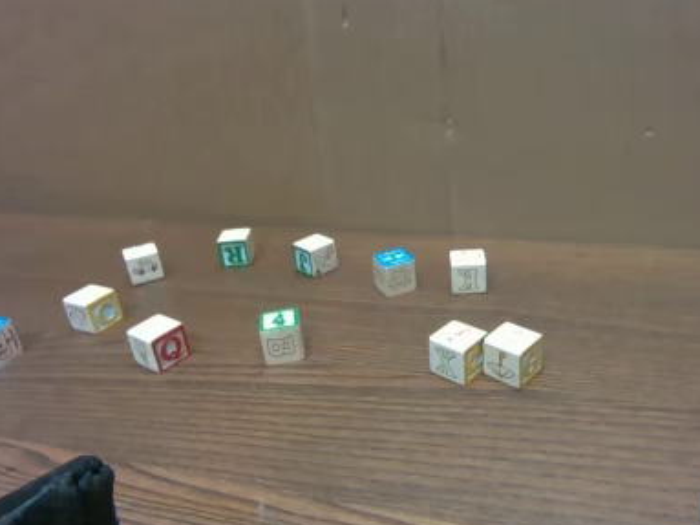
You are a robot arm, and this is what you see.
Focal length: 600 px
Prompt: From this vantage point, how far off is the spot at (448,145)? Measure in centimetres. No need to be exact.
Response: 60 centimetres.

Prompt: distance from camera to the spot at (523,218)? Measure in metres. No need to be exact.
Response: 0.60 metres.

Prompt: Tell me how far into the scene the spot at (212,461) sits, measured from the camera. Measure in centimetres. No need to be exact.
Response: 37 centimetres.

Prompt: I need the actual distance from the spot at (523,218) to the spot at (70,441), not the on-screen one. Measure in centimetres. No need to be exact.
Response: 44 centimetres.

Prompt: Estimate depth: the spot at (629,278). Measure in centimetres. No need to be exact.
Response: 51 centimetres.

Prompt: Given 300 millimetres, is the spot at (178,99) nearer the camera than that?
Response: No.

